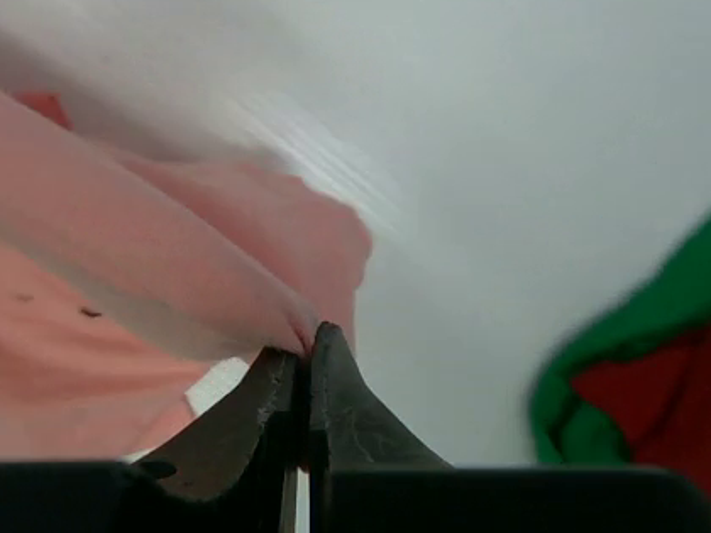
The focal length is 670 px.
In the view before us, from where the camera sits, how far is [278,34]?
0.991 feet

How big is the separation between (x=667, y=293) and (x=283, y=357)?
1.077ft

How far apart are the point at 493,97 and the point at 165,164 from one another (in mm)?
165

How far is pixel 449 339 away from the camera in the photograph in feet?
1.22

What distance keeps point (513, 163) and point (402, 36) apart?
0.09 m

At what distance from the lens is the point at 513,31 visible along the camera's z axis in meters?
0.33

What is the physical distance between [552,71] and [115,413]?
10.82 inches

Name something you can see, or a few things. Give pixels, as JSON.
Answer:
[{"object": "cloth", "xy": [44, 263]}]

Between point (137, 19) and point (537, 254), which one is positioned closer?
point (137, 19)

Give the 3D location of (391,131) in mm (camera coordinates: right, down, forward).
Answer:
(18, -67, 329)

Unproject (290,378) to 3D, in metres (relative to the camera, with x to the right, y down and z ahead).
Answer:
(-0.011, 0.018, 0.110)

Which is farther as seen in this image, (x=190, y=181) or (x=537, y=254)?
(x=537, y=254)

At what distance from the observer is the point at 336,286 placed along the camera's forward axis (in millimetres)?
335

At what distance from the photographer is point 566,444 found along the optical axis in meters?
0.38

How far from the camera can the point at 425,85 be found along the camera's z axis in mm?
327

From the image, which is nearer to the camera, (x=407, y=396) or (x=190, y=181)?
(x=190, y=181)

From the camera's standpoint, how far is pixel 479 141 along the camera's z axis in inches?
13.49

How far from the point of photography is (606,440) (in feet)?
1.23
